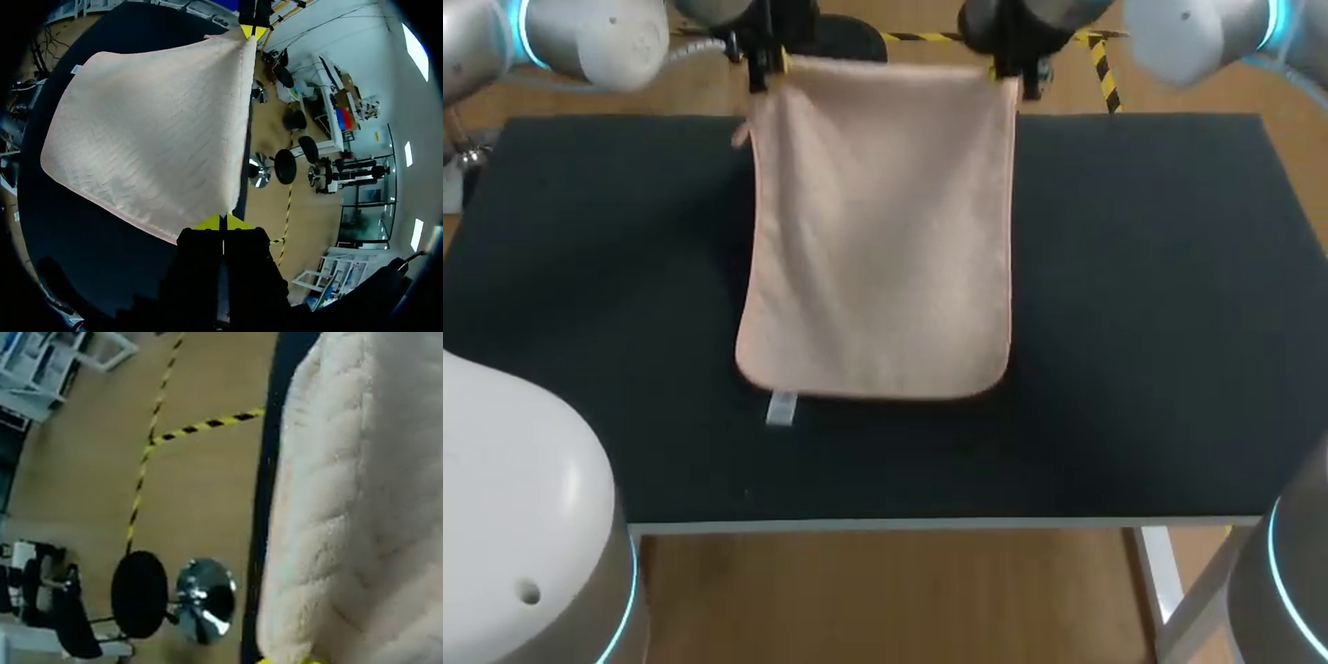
Checking the surface at x=139, y=583 against the surface at x=116, y=532, the farther from the camera turns out to be the surface at x=116, y=532.
Checking the surface at x=112, y=627 against the surface at x=21, y=389, the farther from the camera turns out to be the surface at x=21, y=389.
Checking the surface at x=177, y=420 against the surface at x=17, y=528, the farther from the camera turns out to be the surface at x=17, y=528.
Relative to the camera, the surface at x=121, y=444 sits at a depth of 2.2 meters.
The Euclidean distance from the surface at x=177, y=420 to the surface at x=21, y=389 measures 2.4 meters.
